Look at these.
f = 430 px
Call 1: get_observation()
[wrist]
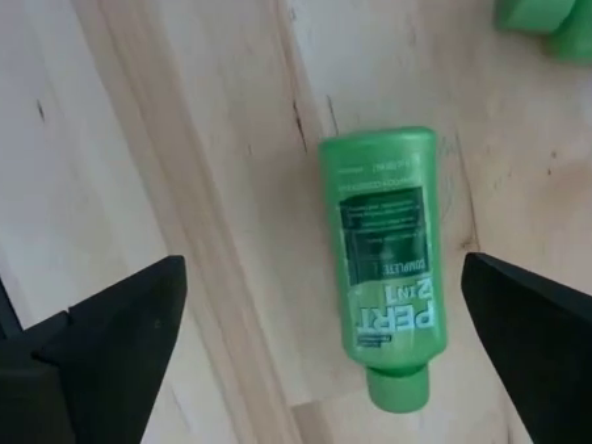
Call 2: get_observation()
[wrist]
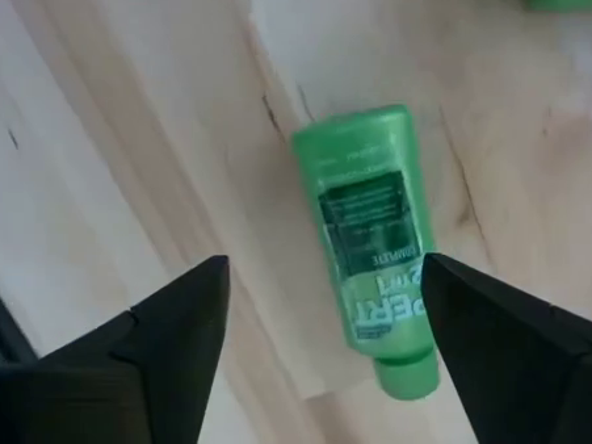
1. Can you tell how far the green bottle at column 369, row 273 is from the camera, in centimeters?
13.1 centimeters.
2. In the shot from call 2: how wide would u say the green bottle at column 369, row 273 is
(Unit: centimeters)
3.3 centimeters.
